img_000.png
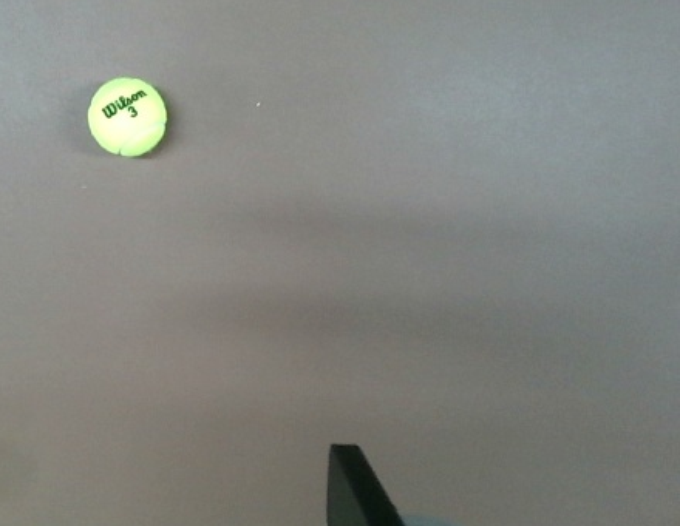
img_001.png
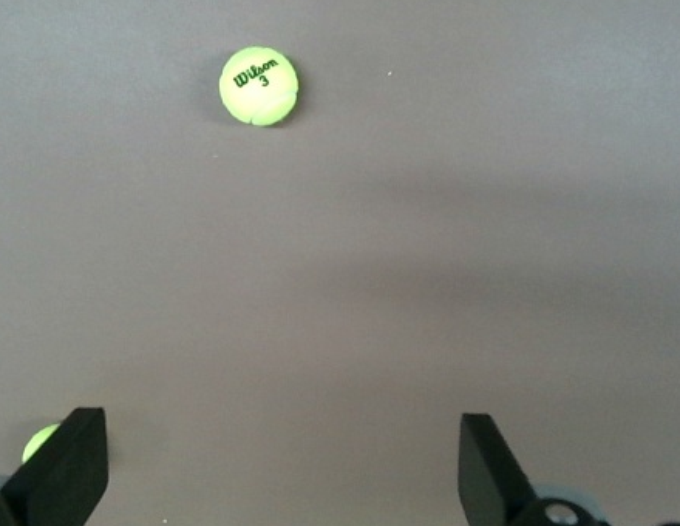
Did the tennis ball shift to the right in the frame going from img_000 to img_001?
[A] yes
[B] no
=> [A]
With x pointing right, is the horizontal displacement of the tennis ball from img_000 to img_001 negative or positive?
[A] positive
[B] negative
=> [A]
